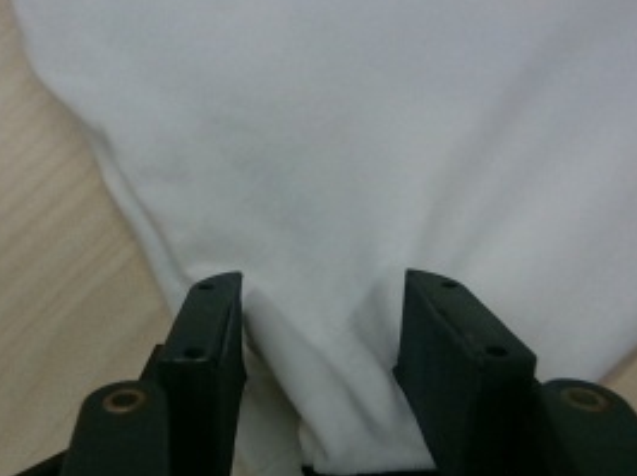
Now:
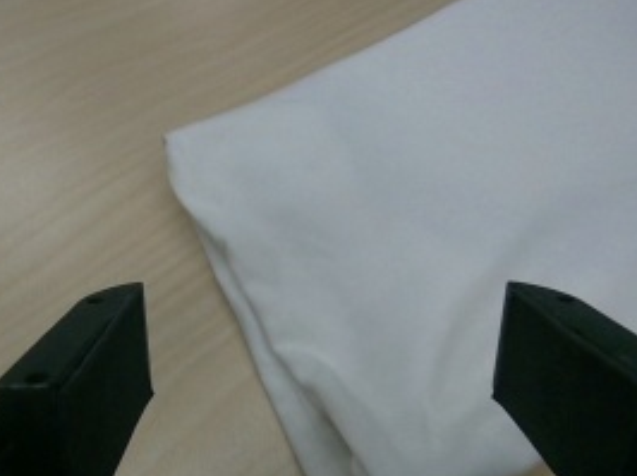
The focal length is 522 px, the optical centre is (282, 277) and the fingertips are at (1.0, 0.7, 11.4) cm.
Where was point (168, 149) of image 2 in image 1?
[15, 6]
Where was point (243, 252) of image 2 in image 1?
[129, 142]
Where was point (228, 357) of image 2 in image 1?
[129, 288]
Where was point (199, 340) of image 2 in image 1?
[91, 269]
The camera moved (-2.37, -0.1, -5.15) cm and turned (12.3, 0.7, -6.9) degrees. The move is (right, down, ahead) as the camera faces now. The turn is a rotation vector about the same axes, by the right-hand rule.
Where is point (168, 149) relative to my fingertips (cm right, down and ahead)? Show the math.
In image 1: (15, 6)
Lens distortion: small
Without the rotation = (15, 6) rotated by (-12.3, -0.7, 6.9) degrees = (56, 107)
Parallax in x = 56 − 168 = -112 px
Pixels from centre = 56 − 282 = -226 px
Depth = (focal length × move right − pixels from centre × move ahead) ÷ parallax = (522 × (-2.37) − (-226) × (-5.15)) ÷ (-112) = (-1237.14 − 1163.9) ÷ (-112) = -2401.04 ÷ (-112) = 21.4 cm
Right of the camera = (x − centre x) × depth ÷ focal length = (168 − 282) × 21.4 ÷ 522 = -4.7 cm
Down from the camera = (y − centre y) × depth ÷ focal length = (149 − 277) × 21.4 ÷ 522 = -5.2 cm
Offset = (right, down, depth) − fingertips = (-4.7, -5.2, 21.4) − (1.0, 0.7, 11.4) = (-5.7, -5.9, 10.0) cm
Between the fingers? no
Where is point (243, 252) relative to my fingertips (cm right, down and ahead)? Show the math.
In image 1: (129, 142)
Lens distortion: small
Without the rotation = (129, 142) rotated by (-12.3, -0.7, 6.9) degrees = (138, 239)
Parallax in x = 138 − 243 = -105 px
Pixels from centre = 138 − 282 = -144 px
Depth = (focal length × move right − pixels from centre × move ahead) ÷ parallax = (522 × (-2.37) − (-144) × (-5.15)) ÷ (-105) = (-1237.14 − 741.6) ÷ (-105) = -1978.74 ÷ (-105) = 18.8 cm
Right of the camera = (x − centre x) × depth ÷ focal length = (243 − 282) × 18.8 ÷ 522 = -1.4 cm
Down from the camera = (y − centre y) × depth ÷ focal length = (252 − 277) × 18.8 ÷ 522 = -0.9 cm
Offset = (right, down, depth) − fingertips = (-1.4, -0.9, 18.8) − (1.0, 0.7, 11.4) = (-2.4, -1.6, 7.4) cm
Between the fingers? no
